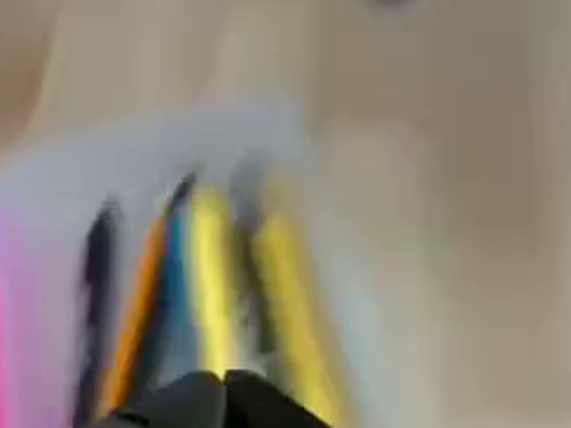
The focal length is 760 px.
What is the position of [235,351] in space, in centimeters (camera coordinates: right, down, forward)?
(-2.0, 5.2, 28.3)

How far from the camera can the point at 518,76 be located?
353 mm

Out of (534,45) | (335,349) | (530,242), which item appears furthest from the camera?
(534,45)

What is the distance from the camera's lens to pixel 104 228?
0.317 m

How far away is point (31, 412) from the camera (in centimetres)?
26.6

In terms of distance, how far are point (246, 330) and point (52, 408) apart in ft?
0.265

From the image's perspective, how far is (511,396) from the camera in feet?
0.933

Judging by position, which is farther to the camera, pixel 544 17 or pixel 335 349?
pixel 544 17

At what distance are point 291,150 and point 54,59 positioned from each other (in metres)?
0.137

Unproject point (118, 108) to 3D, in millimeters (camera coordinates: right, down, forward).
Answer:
(-81, -51, 360)

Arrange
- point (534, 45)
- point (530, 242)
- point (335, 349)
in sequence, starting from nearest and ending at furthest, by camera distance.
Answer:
point (335, 349), point (530, 242), point (534, 45)

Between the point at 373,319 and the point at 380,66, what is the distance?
0.399 feet

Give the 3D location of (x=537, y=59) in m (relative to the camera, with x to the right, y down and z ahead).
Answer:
(0.103, -0.064, 0.356)

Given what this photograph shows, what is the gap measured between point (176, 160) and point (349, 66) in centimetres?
9.1

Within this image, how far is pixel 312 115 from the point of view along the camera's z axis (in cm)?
35.0

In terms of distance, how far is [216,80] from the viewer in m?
0.363

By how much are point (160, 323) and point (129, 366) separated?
2.1cm

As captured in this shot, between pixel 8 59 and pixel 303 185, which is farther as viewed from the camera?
pixel 8 59

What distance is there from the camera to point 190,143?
34.0cm

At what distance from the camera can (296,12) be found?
1.249 ft

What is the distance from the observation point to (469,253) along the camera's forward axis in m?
0.313

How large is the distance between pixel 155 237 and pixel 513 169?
0.146m
